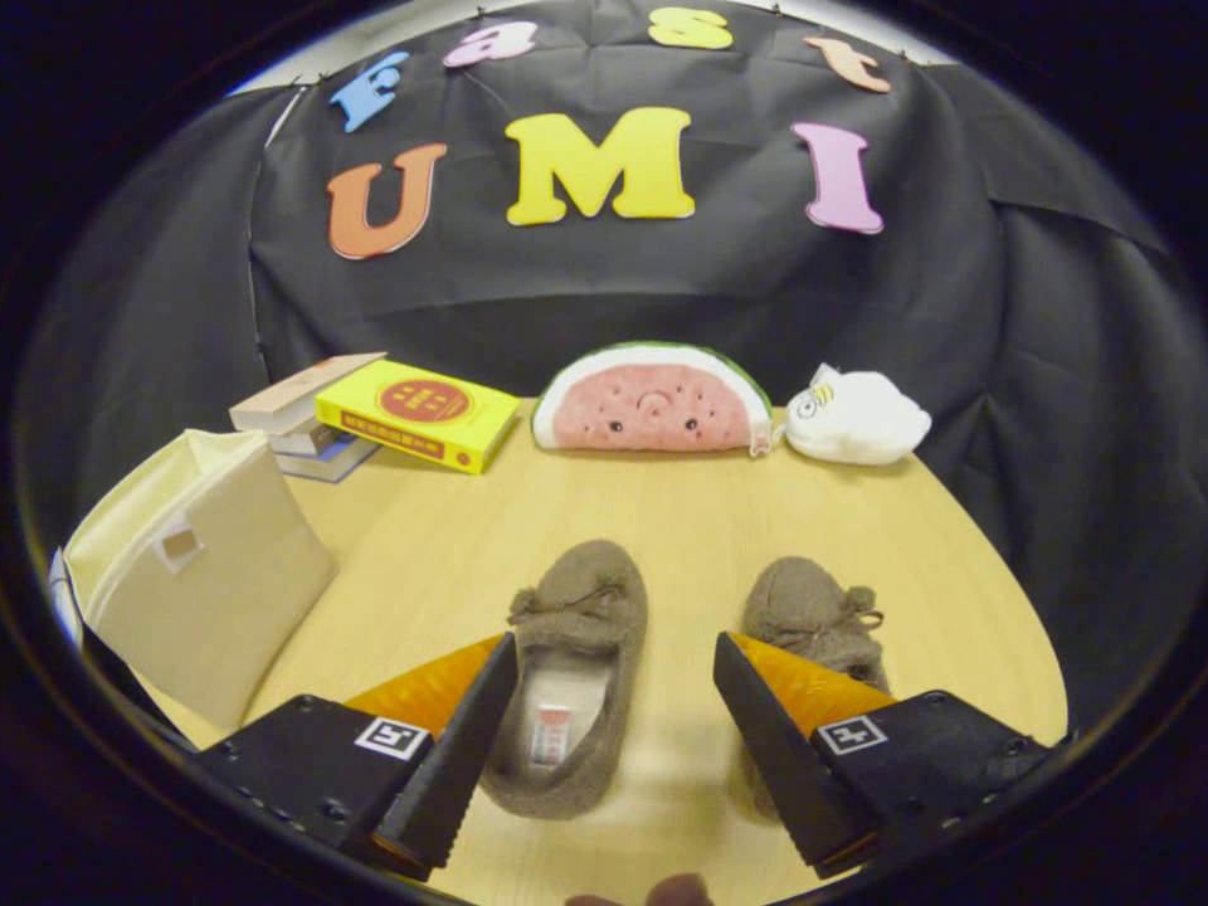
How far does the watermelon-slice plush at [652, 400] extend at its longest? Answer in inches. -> 10.9 in
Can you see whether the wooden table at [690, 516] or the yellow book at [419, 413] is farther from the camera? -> The yellow book
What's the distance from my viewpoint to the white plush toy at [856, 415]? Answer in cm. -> 43.4 cm
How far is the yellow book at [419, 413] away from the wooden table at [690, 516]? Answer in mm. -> 377 mm
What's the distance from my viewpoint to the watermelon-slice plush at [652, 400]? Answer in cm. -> 47.3 cm
